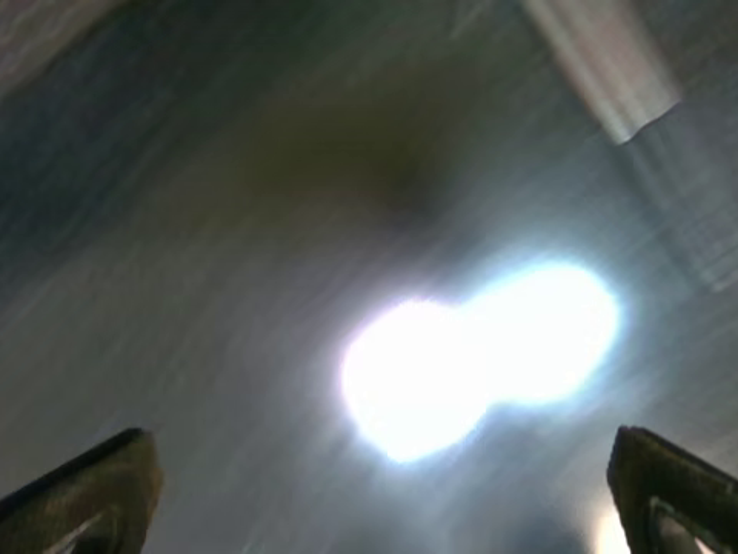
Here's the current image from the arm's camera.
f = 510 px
Need depth of the surface at (x=295, y=359) from the camera. I need it in centimetres.
=> 25.8 cm
Guess how far the surface at (x=206, y=96) is from the lens. I need it in centimetres.
=> 23.9 cm
The surface at (x=426, y=168) vs the surface at (x=149, y=353): is the first one nearer the camera? Yes or no?
=> yes
Is the surface at (x=634, y=402) less than 11 cm from the camera? Yes or no?
=> no
Could you work out the distance between the surface at (x=605, y=514) and the surface at (x=295, y=359)? I need it in centimetres.
=> 17.6 cm
What's the camera's distance to the surface at (x=605, y=514)? I need it in centimetres.
=> 24.9 cm
For this image, determine the depth of the surface at (x=548, y=330). I need it in centimetres.
=> 23.6 cm
